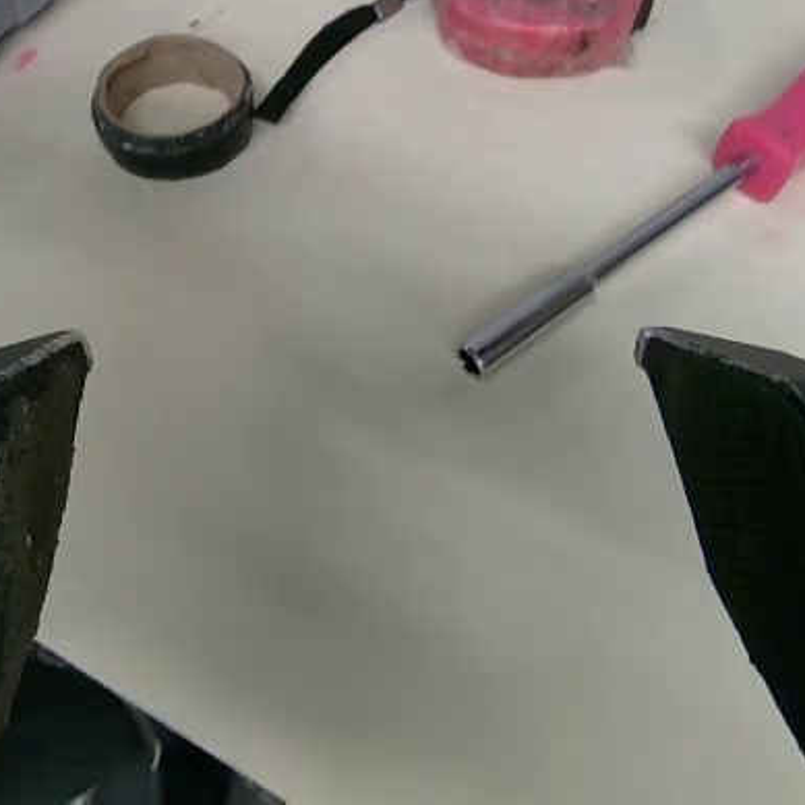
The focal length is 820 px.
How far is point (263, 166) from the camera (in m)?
0.21
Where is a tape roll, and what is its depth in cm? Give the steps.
Pixel: (164, 61)
Edge pixels: (92, 107), (253, 107)
Apparent span = 253 - 92 = 161 px
Actual span ≈ 4.1 cm
Depth = focal length * actual span / apparent span = 820 * 4.1 / 161 = 20.9 cm
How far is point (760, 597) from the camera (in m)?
0.08
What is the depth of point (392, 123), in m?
0.22
